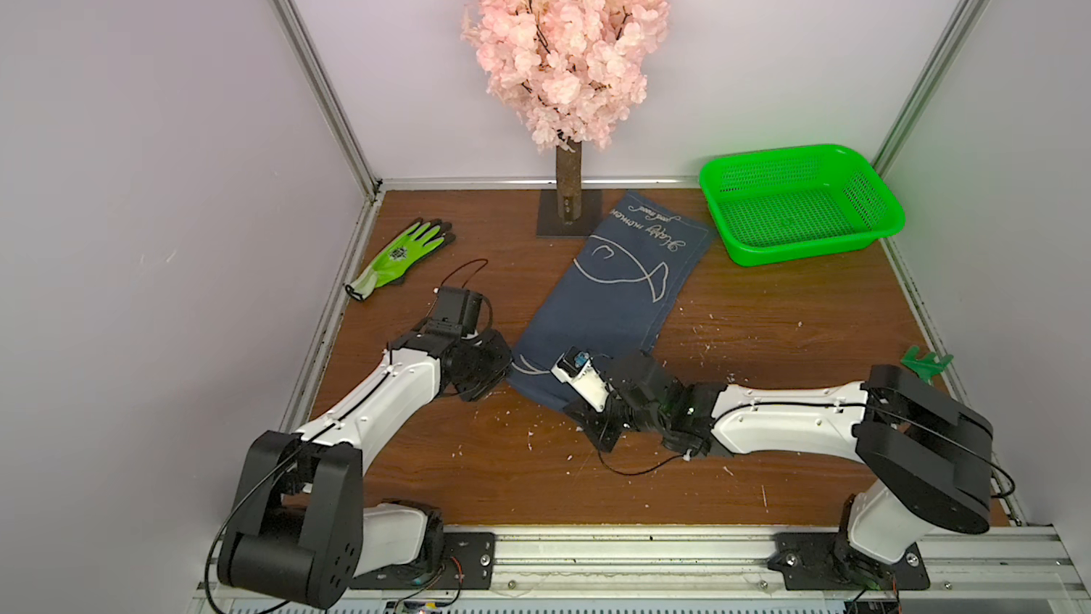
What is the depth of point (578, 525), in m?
0.783
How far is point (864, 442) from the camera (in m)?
0.454
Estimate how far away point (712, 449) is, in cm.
62.1
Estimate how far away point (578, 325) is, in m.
0.978
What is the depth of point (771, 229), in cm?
114.0
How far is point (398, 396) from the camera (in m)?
0.545
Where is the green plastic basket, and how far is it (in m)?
(794, 204), 1.190 m
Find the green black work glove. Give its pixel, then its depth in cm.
(426, 235), 111.5 cm
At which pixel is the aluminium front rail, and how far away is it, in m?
(721, 565), 0.760 m
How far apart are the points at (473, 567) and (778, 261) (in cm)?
76.5
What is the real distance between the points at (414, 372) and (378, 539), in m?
0.170
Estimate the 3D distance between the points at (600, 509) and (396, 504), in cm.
30.2
